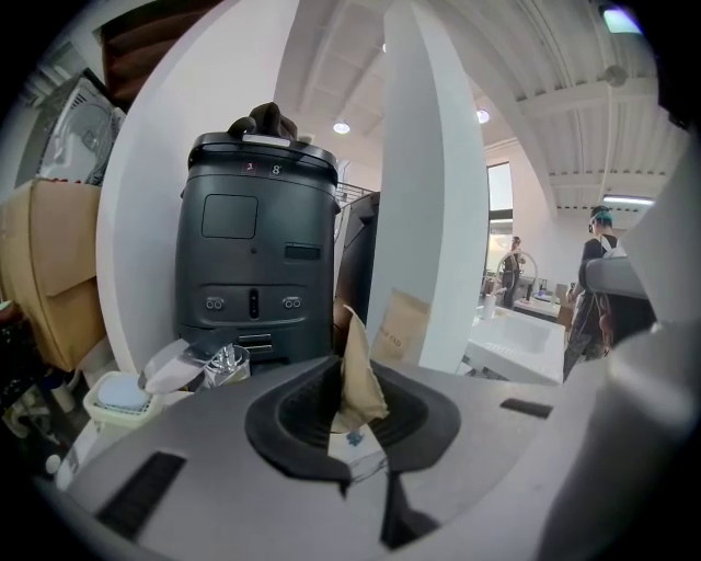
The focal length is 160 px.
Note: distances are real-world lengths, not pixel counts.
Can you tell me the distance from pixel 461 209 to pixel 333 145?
6133mm

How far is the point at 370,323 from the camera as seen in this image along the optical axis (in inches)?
19.95

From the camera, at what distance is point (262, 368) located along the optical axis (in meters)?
0.47

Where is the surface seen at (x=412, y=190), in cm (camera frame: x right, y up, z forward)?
(14.7, 20.7, 34.6)

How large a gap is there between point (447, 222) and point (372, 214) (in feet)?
1.63

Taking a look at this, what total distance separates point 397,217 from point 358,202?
50.1cm

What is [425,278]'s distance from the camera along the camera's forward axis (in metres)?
0.31

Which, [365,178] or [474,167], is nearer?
[474,167]

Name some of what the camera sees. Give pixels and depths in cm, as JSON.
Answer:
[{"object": "white pillar", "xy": [427, 220], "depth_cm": 30.7}, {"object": "black bin-like machine", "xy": [256, 251], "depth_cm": 42.9}]

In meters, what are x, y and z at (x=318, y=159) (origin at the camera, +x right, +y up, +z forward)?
(-0.094, 0.360, 0.432)

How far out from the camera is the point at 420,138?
0.30 metres

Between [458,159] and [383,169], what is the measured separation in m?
0.24

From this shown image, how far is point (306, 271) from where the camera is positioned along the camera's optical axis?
512mm

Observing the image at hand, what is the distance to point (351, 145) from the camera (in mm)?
4709

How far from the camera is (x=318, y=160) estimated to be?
436 millimetres

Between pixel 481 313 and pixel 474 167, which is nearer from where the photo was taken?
pixel 474 167

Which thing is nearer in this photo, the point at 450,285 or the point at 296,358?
the point at 450,285

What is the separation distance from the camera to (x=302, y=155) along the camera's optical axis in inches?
15.81
